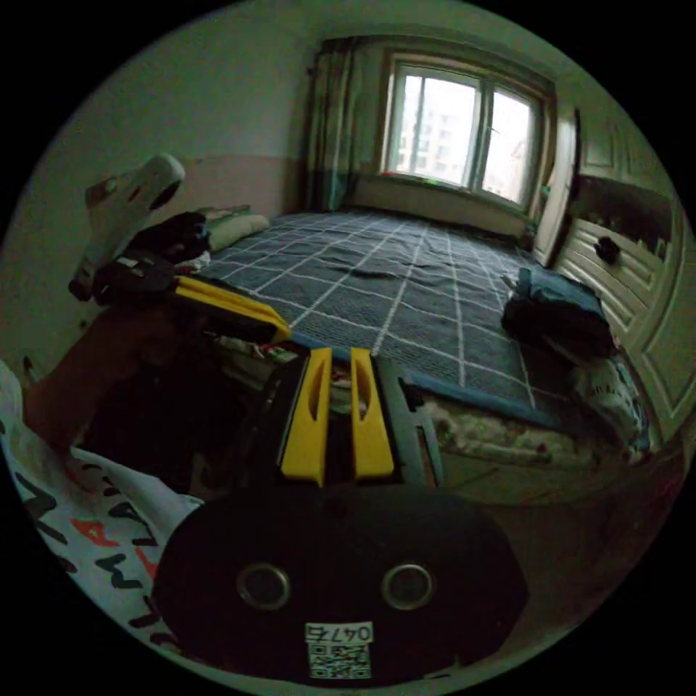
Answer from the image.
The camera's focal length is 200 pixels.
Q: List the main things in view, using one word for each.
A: Bed, window, curtain, clothes, drawers, gripper, bag
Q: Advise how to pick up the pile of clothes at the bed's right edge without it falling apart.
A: Support it from underneath
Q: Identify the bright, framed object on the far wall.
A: It is a window with buildings visible outside.
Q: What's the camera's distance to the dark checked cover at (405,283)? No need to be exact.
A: 75 cm
